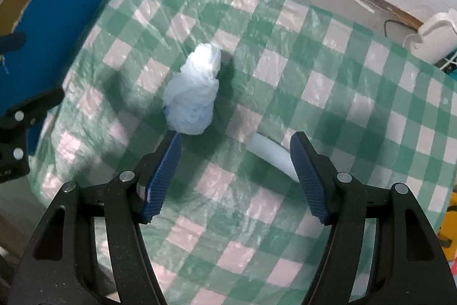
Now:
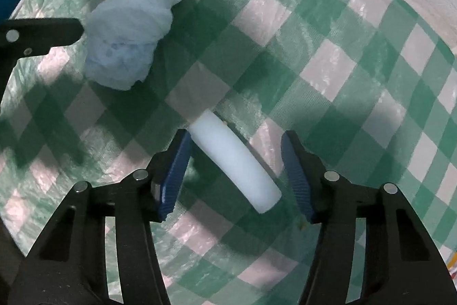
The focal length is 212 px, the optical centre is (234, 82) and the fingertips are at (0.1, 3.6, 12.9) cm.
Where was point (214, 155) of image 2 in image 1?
[265, 156]
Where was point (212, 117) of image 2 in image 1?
[257, 135]
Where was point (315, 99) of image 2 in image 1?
[313, 109]
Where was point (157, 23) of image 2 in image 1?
[214, 89]
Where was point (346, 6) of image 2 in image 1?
[321, 44]
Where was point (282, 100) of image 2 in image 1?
[294, 116]
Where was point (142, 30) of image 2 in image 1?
[207, 97]
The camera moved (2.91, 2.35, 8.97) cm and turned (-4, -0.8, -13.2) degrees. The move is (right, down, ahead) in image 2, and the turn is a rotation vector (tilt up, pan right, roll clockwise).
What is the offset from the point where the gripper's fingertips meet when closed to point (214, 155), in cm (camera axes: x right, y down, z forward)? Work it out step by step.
In image 1: (265, 156)
Lens distortion: small
With the camera's turn undone = (265, 156) rotated by (4, 0.8, 13.2) degrees = (252, 145)
Parallax in x = 252 - 214 = 38 px
Pixels from centre = 252 - 234 = 18 px
Depth = (focal length * move right - pixels from centre * move ahead) / parallax = (212 * 2.91 - 18 * 8.97) / 38 = (616.92 - 161.46) / 38 = 455.46 / 38 = 12.0 cm
Right of the camera ≈ -1.2 cm
Down from the camera ≈ 4.3 cm
From the fingertips = (right, down, depth) - fingertips = (-1.2, 4.3, 12.0) - (0.1, 3.6, 12.9) = (-1.3, 0.7, -0.9) cm
Would the fingertips close on that exact spot? yes
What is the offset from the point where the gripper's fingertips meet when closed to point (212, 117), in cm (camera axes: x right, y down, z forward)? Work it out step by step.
In image 1: (257, 135)
Lens distortion: small
With the camera's turn undone = (257, 135) rotated by (4, 0.8, 13.2) degrees = (249, 124)
Parallax in x = 249 - 212 = 37 px
Pixels from centre = 249 - 234 = 15 px
Depth = (focal length * move right - pixels from centre * move ahead) / parallax = (212 * 2.91 - 15 * 8.97) / 37 = (616.92 - 134.55) / 37 = 482.37 / 37 = 13.0 cm
Right of the camera = (x - centre x) * depth / focal length = (212 - 234) * 13.0 / 212 = -1.3 cm
Down from the camera = (y - centre y) * depth / focal length = (117 - 82) * 13.0 / 212 = 2.1 cm
From the fingertips = (right, down, depth) - fingertips = (-1.3, 2.1, 13.0) - (0.1, 3.6, 12.9) = (-1.4, -1.5, 0.1) cm
Would the fingertips close on that exact spot? maybe
